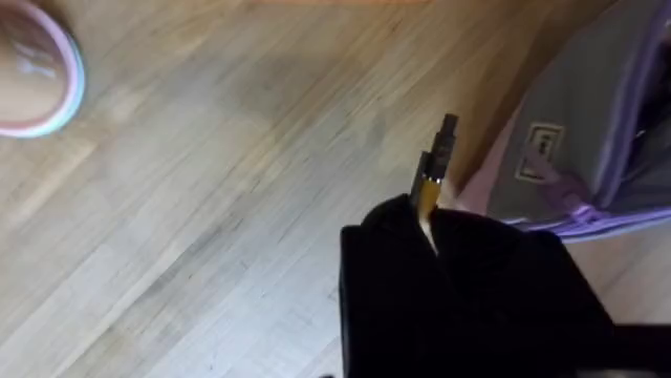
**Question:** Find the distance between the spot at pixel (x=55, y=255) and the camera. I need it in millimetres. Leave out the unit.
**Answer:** 272

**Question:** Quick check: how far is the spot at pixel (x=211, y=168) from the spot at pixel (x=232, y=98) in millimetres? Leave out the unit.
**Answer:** 53

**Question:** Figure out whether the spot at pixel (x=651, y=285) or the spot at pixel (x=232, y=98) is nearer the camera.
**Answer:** spot at pixel (x=232, y=98)

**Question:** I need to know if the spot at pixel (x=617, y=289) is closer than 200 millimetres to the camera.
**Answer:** No

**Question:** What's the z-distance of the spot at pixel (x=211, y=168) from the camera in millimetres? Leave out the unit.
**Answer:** 277

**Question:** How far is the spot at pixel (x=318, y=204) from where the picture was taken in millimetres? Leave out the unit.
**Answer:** 295

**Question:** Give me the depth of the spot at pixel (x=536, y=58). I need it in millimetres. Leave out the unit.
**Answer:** 300

